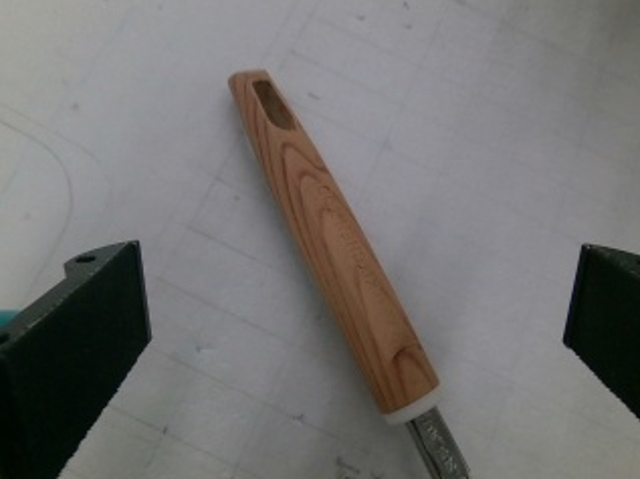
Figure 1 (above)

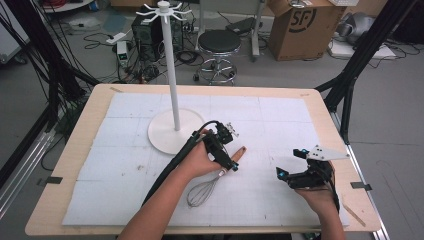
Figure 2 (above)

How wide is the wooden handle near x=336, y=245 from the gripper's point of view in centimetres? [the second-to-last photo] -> Approx. 2 cm
